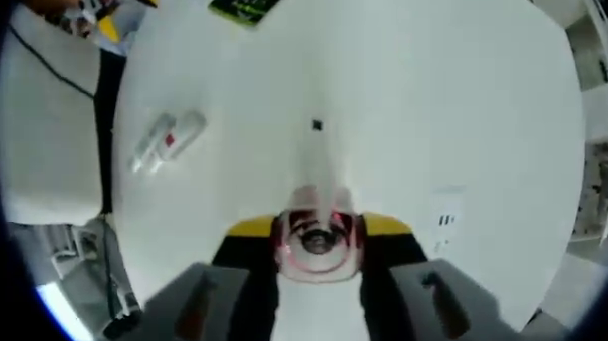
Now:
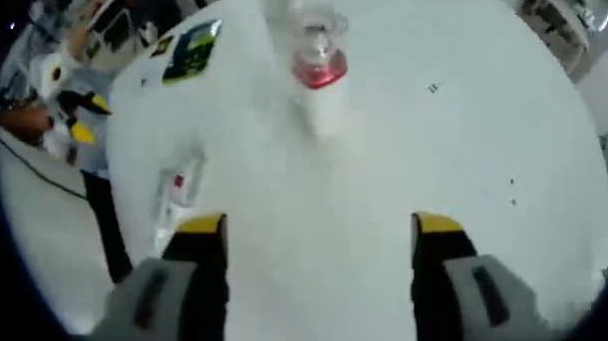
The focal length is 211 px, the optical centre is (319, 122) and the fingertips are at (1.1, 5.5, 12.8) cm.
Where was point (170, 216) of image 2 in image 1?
[151, 159]
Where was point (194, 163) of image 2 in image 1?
[190, 133]
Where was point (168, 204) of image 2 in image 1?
[153, 150]
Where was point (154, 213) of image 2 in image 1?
[140, 146]
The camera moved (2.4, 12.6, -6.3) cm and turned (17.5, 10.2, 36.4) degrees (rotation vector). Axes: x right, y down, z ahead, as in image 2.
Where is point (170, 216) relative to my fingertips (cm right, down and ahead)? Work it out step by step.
Match in image 1: (151, 159)
Lens distortion: too large to triangulate
Depth by eye ~ 20.5 cm
Right of the camera ~ -19.6 cm
Down from the camera ~ 12.3 cm
From the fingertips = (right, down, depth) - fingertips = (-19.6, 12.3, 20.5) - (1.1, 5.5, 12.8) = (-20.7, 6.8, 7.7) cm
Is that point where the fingertips would close? no
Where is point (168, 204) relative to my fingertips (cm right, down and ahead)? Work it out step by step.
Match in image 1: (153, 150)
Lens distortion: too large to triangulate
Depth by eye ~ 21.0 cm
Right of the camera ~ -20.0 cm
Down from the camera ~ 10.8 cm
From the fingertips = (right, down, depth) - fingertips = (-20.0, 10.8, 21.0) - (1.1, 5.5, 12.8) = (-21.1, 5.3, 8.2) cm
Is that point where the fingertips would close? no
